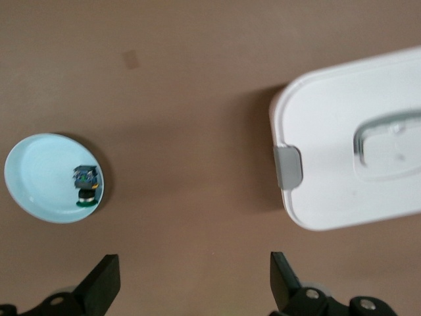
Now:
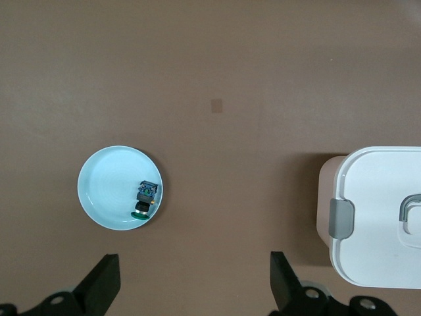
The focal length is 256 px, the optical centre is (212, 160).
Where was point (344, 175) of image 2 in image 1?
[282, 117]
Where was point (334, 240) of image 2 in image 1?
[284, 192]
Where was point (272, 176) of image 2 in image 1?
[218, 127]
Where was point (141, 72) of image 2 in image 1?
[26, 37]
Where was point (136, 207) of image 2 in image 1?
[80, 196]
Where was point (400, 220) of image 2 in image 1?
[355, 153]
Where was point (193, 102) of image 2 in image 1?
[103, 61]
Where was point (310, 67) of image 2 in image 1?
out of view
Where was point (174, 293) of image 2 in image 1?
[150, 264]
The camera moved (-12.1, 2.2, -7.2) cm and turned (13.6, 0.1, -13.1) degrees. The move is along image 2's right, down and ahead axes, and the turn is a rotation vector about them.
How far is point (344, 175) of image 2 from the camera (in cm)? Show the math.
Match in image 1: (282, 117)
Lens distortion: small
Without the rotation = (282, 117) rotated by (-13.6, -0.1, 13.1) degrees = (282, 195)
Shift in x = 282 − 344 = -62 px
Pixels from centre = 282 − 212 = 70 px
Depth = (focal length × move right − pixels from centre × move ahead) ÷ shift = (256 × (-12.1) − 70 × (-7.2)) ÷ (-62) = (-3097.6 − (-504)) ÷ (-62) = -2593.6 ÷ (-62) = 41.8 cm
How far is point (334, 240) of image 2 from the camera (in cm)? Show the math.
Match in image 1: (284, 192)
Lens distortion: small
Without the rotation = (284, 192) rotated by (-13.6, -0.1, 13.1) degrees = (271, 273)
Shift in x = 271 − 334 = -63 px
Pixels from centre = 271 − 212 = 59 px
Depth = (focal length × move right − pixels from centre × move ahead) ÷ shift = (256 × (-12.1) − 59 × (-7.2)) ÷ (-63) = (-3097.6 − (-424.8)) ÷ (-63) = -2672.8 ÷ (-63) = 42.4 cm
